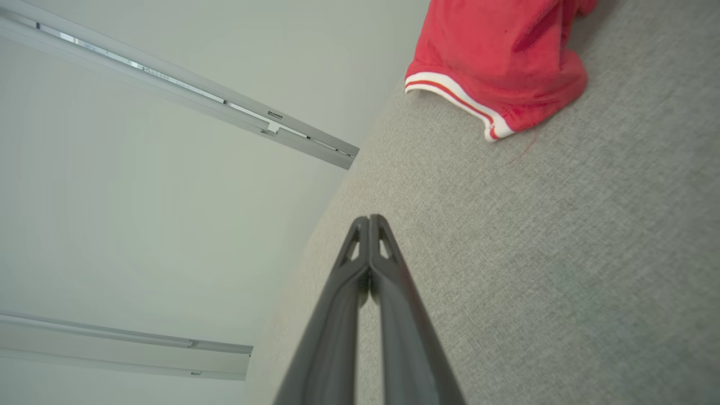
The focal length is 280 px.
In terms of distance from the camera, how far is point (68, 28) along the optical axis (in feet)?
1.645

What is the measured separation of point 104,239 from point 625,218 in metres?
1.115

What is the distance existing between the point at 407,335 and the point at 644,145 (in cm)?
13.3

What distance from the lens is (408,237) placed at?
0.752 feet

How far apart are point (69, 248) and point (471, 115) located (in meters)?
1.129

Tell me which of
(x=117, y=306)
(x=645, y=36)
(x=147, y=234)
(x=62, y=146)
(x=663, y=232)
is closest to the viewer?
(x=663, y=232)

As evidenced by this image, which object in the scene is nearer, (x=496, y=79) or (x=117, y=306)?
(x=496, y=79)

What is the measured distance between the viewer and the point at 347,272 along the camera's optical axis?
77 millimetres

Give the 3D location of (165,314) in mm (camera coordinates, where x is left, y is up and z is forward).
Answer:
(721, -415, 1006)

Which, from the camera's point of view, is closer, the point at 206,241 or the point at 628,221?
the point at 628,221

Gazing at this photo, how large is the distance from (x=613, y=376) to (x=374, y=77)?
0.687 m

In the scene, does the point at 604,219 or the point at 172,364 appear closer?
the point at 604,219

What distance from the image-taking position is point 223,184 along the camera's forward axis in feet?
2.518

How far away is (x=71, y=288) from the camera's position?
0.866 meters

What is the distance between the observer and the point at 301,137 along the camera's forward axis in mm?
734

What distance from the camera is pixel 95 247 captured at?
0.810 m

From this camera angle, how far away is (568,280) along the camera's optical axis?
0.124m

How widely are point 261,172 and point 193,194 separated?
0.647 feet

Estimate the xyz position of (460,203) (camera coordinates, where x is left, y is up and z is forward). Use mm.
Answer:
(-69, -1, 192)

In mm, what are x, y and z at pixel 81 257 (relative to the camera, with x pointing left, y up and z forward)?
(854, -169, 814)

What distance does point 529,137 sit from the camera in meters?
0.161

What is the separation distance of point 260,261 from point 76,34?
2.391 ft

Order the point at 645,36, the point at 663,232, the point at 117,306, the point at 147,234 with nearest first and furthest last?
1. the point at 663,232
2. the point at 645,36
3. the point at 147,234
4. the point at 117,306
